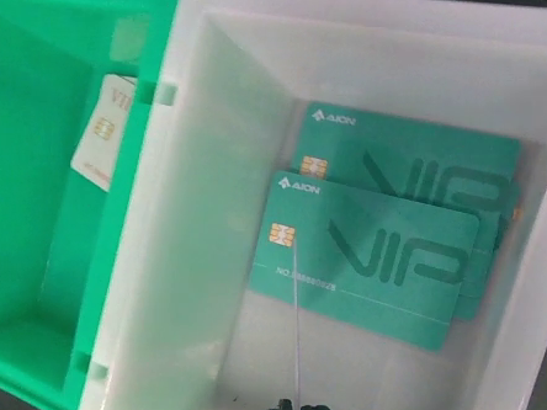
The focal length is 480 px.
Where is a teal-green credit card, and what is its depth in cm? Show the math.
Location: (381, 260)
Edges: (259, 235), (461, 284)
Size in pixels = sqrt((461 - 259)^2 + (284 - 235)^2) = 208 px
Real size ≈ 8.5 cm
Depth = focal length * real size / size in pixels = 480 * 8.5 / 208 = 19.6 cm
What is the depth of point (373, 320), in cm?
19.4
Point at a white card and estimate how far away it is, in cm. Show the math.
Location: (94, 159)
Edges: (89, 179), (116, 76)
Size in pixels = sqrt((116 - 89)^2 + (179 - 76)^2) = 106 px
Real size ≈ 5.4 cm
Depth = focal length * real size / size in pixels = 480 * 5.4 / 106 = 24.5 cm
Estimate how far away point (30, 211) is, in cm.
24.2
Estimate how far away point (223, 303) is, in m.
0.200
